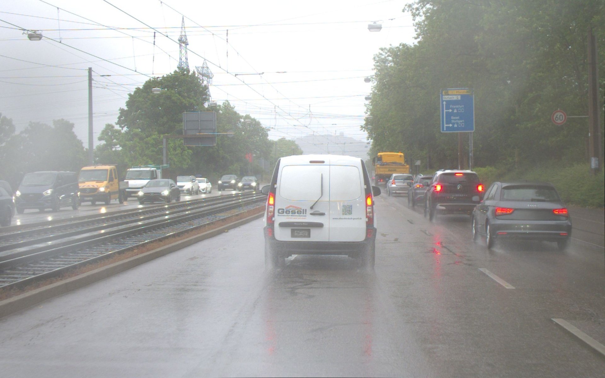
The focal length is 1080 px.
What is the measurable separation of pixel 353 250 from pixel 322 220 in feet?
2.08

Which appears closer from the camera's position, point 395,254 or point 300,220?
point 300,220

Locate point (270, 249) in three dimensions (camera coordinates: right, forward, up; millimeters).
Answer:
(-433, 15725, -927)

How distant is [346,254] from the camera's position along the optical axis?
15844mm

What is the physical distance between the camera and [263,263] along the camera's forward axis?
16013mm

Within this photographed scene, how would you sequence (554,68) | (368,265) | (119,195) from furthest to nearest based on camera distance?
(119,195) > (554,68) > (368,265)

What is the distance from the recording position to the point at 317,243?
15895 mm

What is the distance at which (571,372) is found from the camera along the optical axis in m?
8.47

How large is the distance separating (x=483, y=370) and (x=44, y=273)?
1270cm

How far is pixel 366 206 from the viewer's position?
15.9 m

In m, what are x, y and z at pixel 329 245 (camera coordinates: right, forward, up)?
(0.42, 15.89, -0.89)

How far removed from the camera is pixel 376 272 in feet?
51.7

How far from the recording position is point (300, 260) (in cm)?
1606

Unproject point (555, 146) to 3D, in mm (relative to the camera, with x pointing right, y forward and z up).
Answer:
(13517, 57253, 2027)

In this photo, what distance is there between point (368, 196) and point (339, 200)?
448mm

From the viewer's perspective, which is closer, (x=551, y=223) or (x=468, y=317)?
(x=468, y=317)

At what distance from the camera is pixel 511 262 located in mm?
18428

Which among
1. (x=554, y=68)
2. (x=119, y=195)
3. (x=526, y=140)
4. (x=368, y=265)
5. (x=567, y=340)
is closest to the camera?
(x=567, y=340)

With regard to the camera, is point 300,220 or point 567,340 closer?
point 567,340

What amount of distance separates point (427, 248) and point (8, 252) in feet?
30.4

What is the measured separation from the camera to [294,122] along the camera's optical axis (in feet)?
52.2

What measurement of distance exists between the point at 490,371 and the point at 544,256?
12.9 meters

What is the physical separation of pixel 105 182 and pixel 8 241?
34907 millimetres
